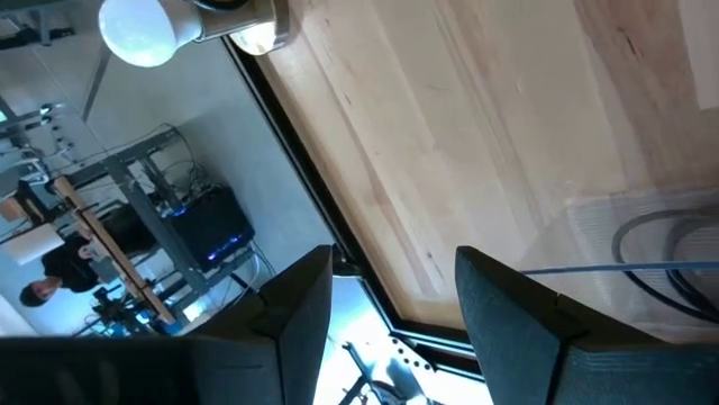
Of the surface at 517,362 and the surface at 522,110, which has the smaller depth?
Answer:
the surface at 517,362
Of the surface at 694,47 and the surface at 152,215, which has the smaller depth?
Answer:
the surface at 694,47
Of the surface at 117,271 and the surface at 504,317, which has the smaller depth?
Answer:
the surface at 504,317
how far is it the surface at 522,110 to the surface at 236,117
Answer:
213.8 centimeters
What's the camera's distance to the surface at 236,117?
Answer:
216.9 centimeters
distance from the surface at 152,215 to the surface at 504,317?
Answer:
280.4 centimeters
